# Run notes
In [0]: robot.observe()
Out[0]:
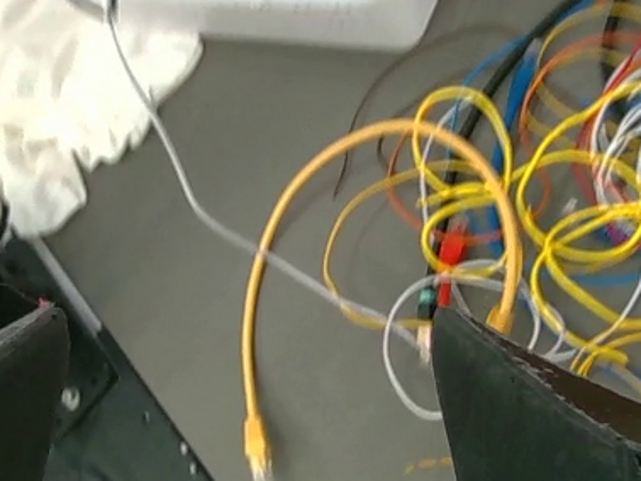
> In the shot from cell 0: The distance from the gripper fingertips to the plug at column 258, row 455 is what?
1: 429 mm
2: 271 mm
2
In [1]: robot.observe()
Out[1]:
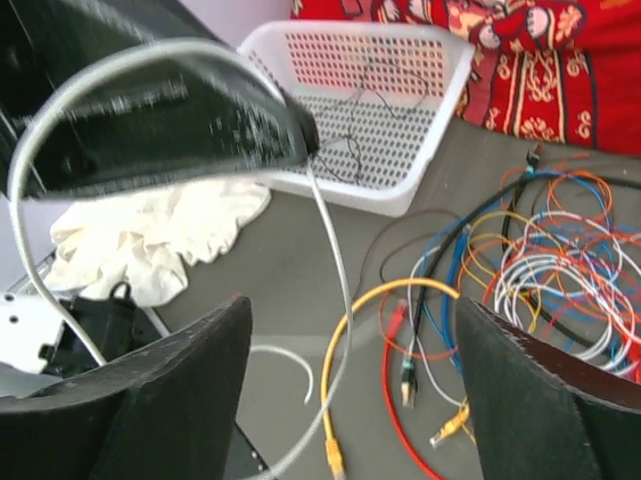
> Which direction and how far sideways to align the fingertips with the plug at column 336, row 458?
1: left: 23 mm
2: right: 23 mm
1
